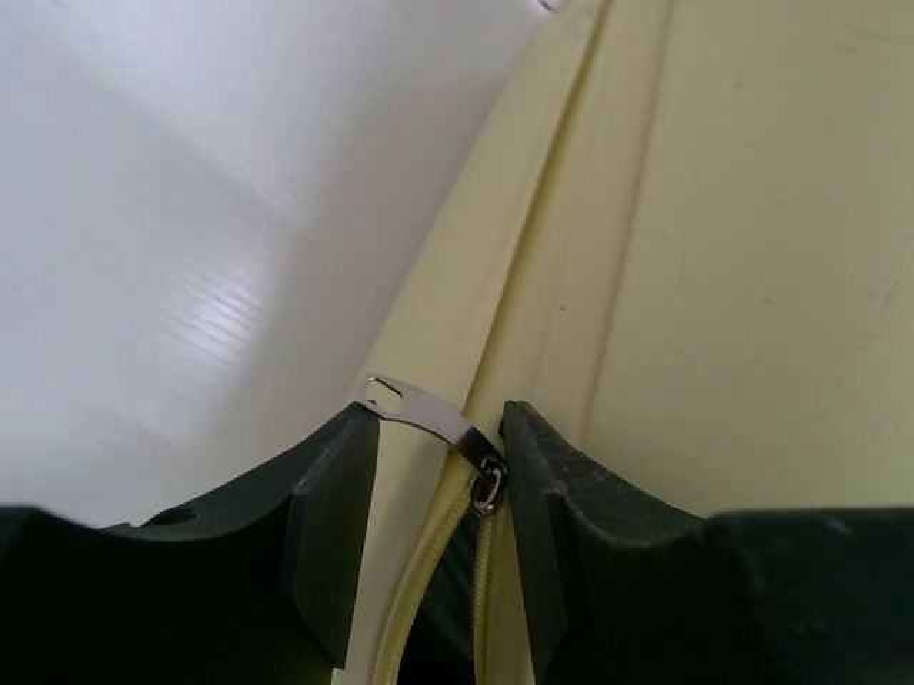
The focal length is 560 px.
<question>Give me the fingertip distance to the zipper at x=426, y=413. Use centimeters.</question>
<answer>2.2 centimeters</answer>
